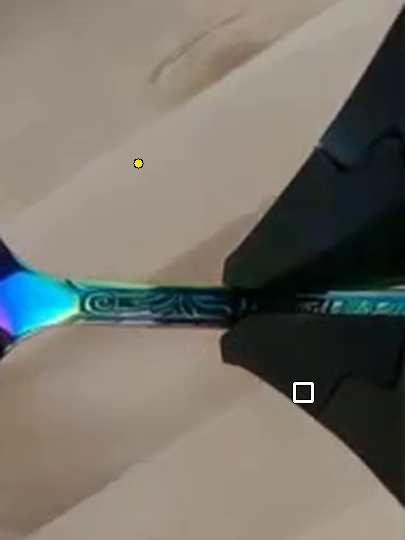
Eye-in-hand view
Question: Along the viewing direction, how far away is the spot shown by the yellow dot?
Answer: ~25.0 centimetres

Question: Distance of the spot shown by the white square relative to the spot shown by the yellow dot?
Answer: ~18.0 centimetres

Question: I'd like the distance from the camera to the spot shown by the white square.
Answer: ~7.9 centimetres

